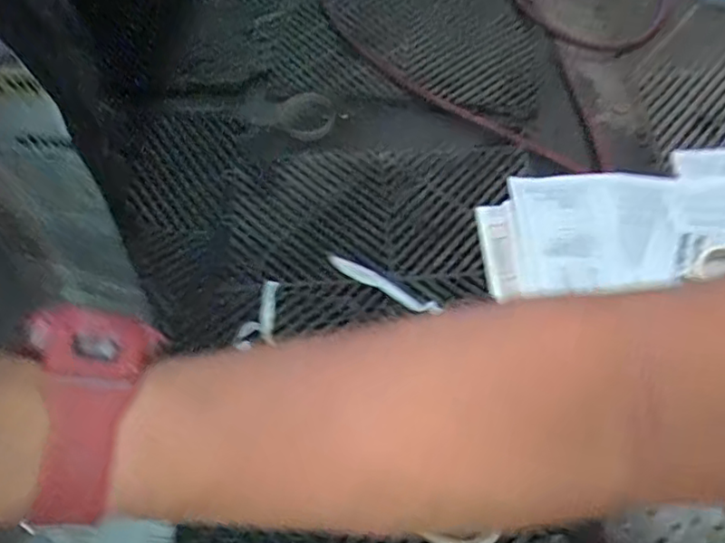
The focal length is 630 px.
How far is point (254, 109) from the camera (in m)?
0.90
